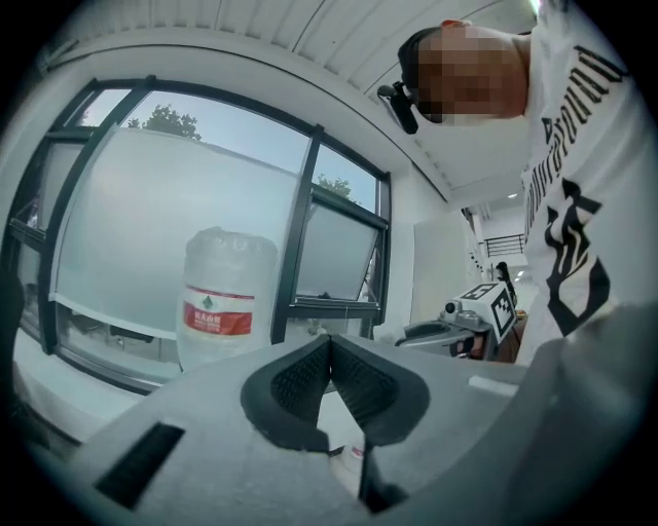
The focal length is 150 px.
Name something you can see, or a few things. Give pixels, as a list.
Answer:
- water jug (228,299)
- dark-framed window (307,215)

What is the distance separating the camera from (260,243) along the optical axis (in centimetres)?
40.3

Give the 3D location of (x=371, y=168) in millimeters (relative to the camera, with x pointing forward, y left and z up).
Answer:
(1593, -493, 1043)

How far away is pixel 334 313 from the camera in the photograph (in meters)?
1.093

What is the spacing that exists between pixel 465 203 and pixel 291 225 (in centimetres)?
261.0

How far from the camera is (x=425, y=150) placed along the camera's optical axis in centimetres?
148.8

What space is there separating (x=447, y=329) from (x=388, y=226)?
1.443 m

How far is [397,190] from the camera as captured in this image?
60.15 inches

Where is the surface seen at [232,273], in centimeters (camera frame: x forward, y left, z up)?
(33.8, 23.0, -3.3)

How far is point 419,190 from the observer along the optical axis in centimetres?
149.1

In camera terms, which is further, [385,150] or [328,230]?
[385,150]

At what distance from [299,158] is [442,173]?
2.019 metres

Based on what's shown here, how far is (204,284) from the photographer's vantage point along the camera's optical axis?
305 mm

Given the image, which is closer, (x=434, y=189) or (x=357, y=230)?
(x=357, y=230)

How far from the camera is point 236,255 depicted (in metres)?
0.350

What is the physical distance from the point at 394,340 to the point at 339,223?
119.8 cm

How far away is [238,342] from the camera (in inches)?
12.69

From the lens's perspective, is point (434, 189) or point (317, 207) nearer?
point (317, 207)
